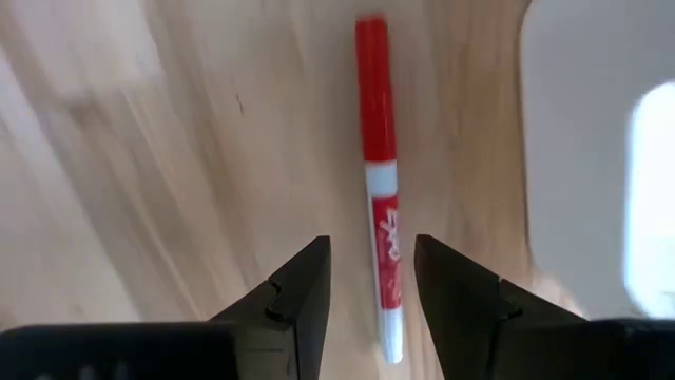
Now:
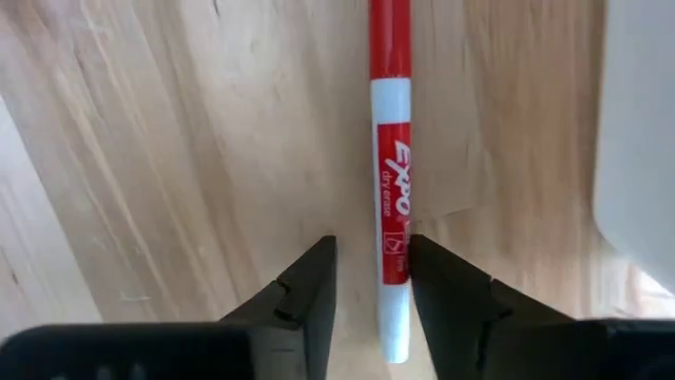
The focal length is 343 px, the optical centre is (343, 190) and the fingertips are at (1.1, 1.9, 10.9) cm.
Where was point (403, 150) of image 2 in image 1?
[392, 216]
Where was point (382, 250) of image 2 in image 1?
[379, 285]
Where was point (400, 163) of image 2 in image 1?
[390, 224]
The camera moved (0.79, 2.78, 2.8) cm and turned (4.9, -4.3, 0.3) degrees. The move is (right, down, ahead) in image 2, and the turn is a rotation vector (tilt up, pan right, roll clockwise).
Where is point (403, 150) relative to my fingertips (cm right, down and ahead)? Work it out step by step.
Match in image 1: (392, 216)
Lens distortion: small
Without the rotation = (392, 216) rotated by (-4.9, 4.3, -0.3) degrees = (419, 246)
Parallax in y = 246 − 150 = 96 px
Pixels from centre = 246 − 190 = 56 px
Depth = (focal length × move down − pixels from centre × move ahead) ÷ parallax = (343 × 2.78 − 56 × 2.8) ÷ 96 = (953.54 − 156.8) ÷ 96 = 796.74 ÷ 96 = 8.3 cm
Right of the camera = (x − centre x) × depth ÷ focal length = (403 − 343) × 8.3 ÷ 343 = 1.5 cm
Down from the camera = (y − centre y) × depth ÷ focal length = (150 − 190) × 8.3 ÷ 343 = -1.0 cm
From the fingertips = (right, down, depth) − fingertips = (1.5, -1.0, 8.3) − (1.1, 1.9, 10.9) = (0.4, -2.9, -2.6) cm
Between the fingers? no
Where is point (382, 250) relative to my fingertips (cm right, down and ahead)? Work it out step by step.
Match in image 1: (379, 285)
Lens distortion: small
Without the rotation = (379, 285) rotated by (-4.9, 4.3, -0.3) degrees = (407, 318)
Parallax in y = 318 − 250 = 68 px
Pixels from centre = 318 − 190 = 128 px
Depth = (focal length × move down − pixels from centre × move ahead) ÷ parallax = (343 × 2.78 − 128 × 2.8) ÷ 68 = (953.54 − 358.4) ÷ 68 = 595.14 ÷ 68 = 8.8 cm
Right of the camera = (x − centre x) × depth ÷ focal length = (382 − 343) × 8.8 ÷ 343 = 1.0 cm
Down from the camera = (y − centre y) × depth ÷ focal length = (250 − 190) × 8.8 ÷ 343 = 1.5 cm
From the fingertips = (right, down, depth) − fingertips = (1.0, 1.5, 8.8) − (1.1, 1.9, 10.9) = (-0.1, -0.4, -2.1) cm
Between the fingers? maybe
